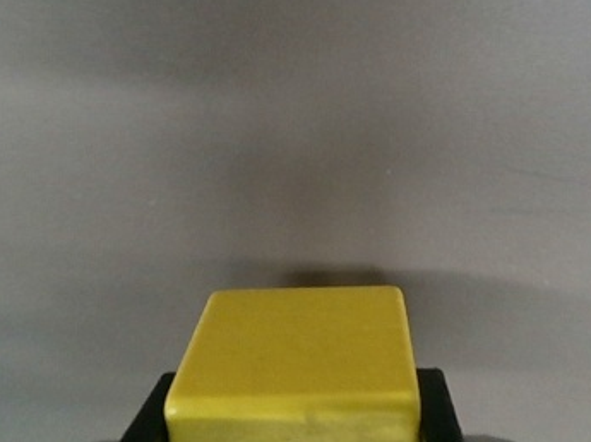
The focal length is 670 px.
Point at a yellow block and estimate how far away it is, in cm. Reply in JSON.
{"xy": [290, 406], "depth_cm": 12.3}
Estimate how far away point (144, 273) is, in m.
0.188
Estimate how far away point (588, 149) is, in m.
0.170
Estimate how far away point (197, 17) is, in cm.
16.5
